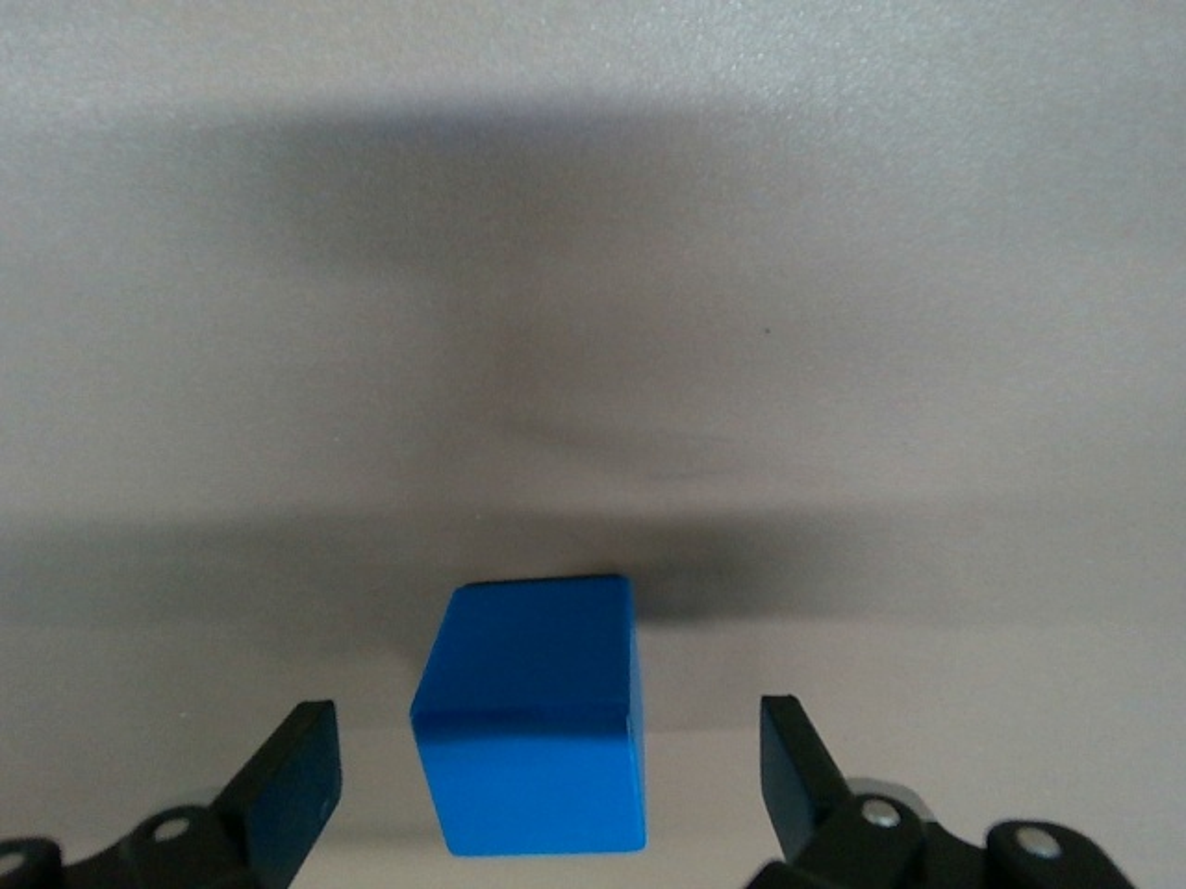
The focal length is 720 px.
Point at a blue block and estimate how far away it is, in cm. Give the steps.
Pixel: (529, 695)
Edge pixels: (521, 582), (533, 852)
Span in the image = sqrt((533 - 521)**2 + (852 - 582)**2) = 270 px
Real span ~ 6.6 cm
Distance = focal length * real span / span in the image = 720 * 6.6 / 270 = 17.6 cm
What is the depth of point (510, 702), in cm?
15.9
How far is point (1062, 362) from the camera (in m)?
0.168
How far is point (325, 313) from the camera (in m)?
0.170
